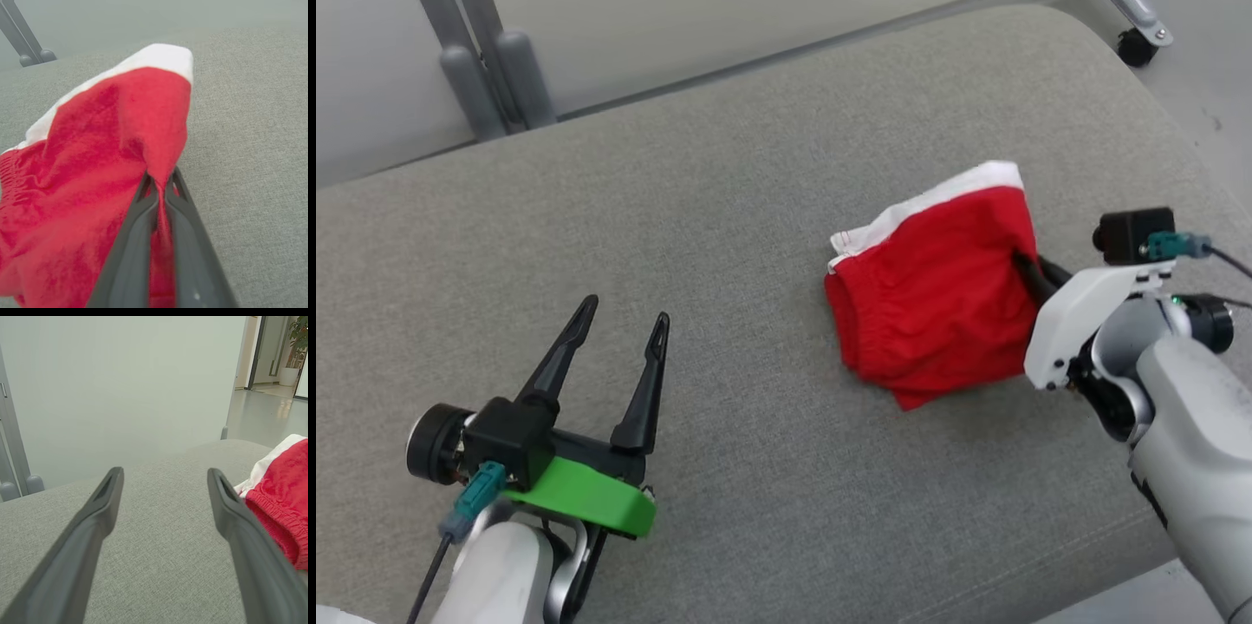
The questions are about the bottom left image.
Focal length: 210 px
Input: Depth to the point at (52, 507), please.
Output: 31 centimetres
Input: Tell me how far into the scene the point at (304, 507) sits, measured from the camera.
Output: 24 centimetres
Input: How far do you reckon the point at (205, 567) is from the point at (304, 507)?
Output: 14 centimetres
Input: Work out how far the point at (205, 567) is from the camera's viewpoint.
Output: 22 centimetres
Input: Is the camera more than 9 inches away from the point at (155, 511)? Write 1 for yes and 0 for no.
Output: 1
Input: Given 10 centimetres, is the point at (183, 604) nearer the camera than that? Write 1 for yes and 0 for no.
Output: 0
